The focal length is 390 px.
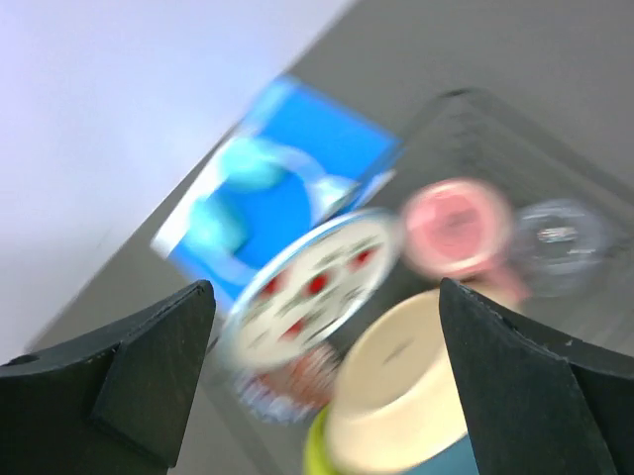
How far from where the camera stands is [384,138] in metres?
0.52

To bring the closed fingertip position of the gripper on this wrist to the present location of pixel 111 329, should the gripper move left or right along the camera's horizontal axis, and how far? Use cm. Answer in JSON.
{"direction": "left", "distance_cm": 5.4}

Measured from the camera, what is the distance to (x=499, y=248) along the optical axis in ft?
1.04

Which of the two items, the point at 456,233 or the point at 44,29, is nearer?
the point at 456,233

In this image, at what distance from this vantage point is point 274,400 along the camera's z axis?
0.37 m

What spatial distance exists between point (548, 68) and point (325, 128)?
0.29 meters

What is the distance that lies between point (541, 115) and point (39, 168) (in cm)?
60.9

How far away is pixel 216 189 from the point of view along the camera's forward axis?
1.928 ft

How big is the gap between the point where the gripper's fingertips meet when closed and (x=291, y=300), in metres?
0.23

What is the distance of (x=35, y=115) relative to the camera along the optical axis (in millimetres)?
423

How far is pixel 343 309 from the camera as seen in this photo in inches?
17.81

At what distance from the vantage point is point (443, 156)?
0.49 m

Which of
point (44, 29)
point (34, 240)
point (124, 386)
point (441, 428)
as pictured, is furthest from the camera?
point (34, 240)

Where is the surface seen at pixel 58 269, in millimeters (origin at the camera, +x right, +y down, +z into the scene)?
(-402, 48, 586)

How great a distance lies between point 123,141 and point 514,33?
53.1 centimetres

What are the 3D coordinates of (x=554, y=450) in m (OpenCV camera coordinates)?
(0.045, 0.041, 0.073)

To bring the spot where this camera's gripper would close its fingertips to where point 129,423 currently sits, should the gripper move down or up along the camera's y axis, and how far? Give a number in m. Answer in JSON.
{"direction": "down", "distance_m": 0.023}

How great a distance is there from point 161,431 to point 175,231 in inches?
20.85

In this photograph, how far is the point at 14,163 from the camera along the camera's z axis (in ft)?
1.45

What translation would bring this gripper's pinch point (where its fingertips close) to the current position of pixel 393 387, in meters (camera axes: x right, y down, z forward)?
(0.054, 0.095, 0.144)

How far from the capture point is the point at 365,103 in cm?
54.5

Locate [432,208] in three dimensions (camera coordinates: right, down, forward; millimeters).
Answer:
(97, -26, 339)

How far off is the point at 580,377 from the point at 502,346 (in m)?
0.03

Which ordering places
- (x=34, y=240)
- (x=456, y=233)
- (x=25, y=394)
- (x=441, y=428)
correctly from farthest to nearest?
(x=34, y=240)
(x=456, y=233)
(x=441, y=428)
(x=25, y=394)

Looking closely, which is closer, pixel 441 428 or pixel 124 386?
pixel 124 386

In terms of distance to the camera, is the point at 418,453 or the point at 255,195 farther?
the point at 255,195

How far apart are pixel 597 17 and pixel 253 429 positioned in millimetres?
662
